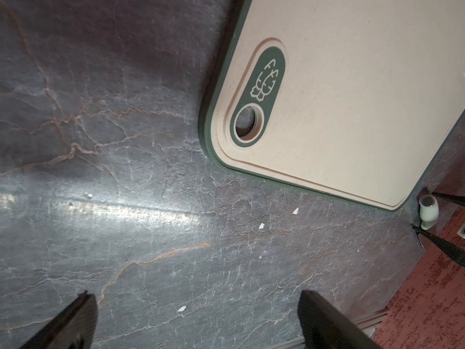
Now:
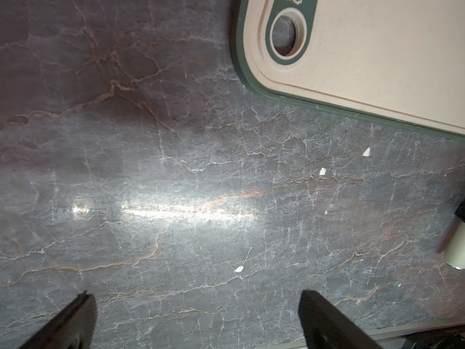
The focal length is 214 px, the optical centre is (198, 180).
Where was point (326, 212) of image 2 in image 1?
[260, 257]
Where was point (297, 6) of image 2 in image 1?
[259, 103]
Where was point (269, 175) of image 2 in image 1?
[218, 230]
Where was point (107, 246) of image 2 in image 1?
[46, 302]
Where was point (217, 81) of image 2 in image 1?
[182, 151]
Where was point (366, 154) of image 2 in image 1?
[295, 212]
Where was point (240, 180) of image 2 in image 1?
[192, 235]
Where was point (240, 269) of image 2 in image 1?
[183, 308]
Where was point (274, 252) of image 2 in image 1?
[214, 292]
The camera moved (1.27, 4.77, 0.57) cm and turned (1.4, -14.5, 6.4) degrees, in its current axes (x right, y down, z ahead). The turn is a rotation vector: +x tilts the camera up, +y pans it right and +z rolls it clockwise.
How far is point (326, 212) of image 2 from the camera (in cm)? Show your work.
In image 1: (260, 257)
Lens distortion: small, but non-square pixels can throw off triangulation
Depth by eye ≈ 21.5 cm
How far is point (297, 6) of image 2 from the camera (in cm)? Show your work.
In image 1: (259, 103)
Lens distortion: small, but non-square pixels can throw off triangulation
Depth by eye ≈ 13.5 cm
